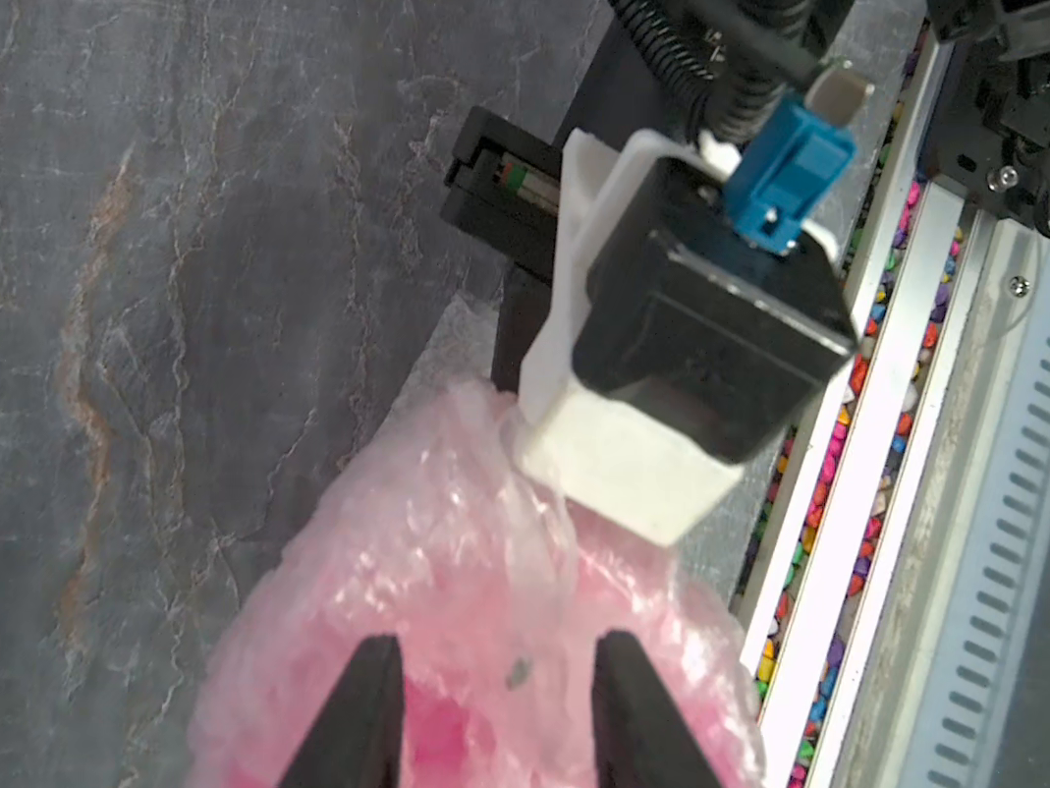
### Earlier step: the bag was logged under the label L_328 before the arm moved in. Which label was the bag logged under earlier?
The bag was logged under the label L_328.

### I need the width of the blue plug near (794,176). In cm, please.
1.2

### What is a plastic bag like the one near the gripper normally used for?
Holding or carrying things

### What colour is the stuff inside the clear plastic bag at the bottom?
Pink

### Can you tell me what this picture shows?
A robot's gripper fingers are over a translucent bag with something pink inside, next to black and white robot hardware with a blue connector, on a dark grey cracked-stone-patterned surface.

